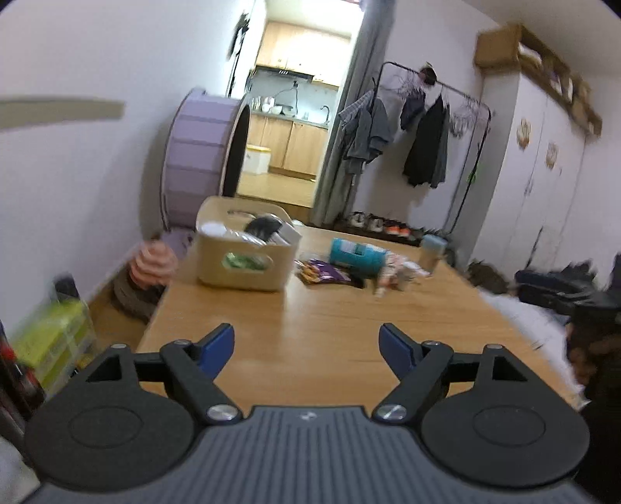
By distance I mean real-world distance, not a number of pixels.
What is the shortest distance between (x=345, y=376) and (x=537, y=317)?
0.844 meters

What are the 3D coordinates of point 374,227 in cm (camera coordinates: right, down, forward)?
(51.8, -25.1, 216.3)

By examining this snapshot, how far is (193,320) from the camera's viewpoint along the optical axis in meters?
0.292

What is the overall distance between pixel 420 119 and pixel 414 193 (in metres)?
0.699

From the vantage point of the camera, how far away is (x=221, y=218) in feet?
1.663

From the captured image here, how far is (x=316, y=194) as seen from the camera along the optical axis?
7.478 feet

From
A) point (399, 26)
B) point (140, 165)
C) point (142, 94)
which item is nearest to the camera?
point (142, 94)

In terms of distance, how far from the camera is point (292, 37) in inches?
121.01

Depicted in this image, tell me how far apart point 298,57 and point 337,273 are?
3.893 m

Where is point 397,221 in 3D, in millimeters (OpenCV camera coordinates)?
(784, -338, 2404)

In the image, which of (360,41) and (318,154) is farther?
(318,154)

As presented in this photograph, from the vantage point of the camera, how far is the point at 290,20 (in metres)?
2.904

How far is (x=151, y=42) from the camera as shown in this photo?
2.444 feet

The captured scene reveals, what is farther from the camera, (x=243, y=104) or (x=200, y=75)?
(x=200, y=75)

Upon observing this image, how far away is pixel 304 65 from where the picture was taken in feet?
10.691

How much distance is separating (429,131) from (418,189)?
0.646 meters

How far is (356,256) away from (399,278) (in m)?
0.086

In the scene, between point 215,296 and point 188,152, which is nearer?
point 215,296

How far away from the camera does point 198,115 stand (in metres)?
1.078

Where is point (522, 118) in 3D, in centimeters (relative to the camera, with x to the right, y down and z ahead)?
(173.9, -115.0, 162.7)

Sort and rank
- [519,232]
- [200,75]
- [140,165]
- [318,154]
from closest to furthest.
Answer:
[140,165]
[200,75]
[519,232]
[318,154]

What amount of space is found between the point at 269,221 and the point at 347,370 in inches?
8.88

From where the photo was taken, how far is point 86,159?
26.17 inches
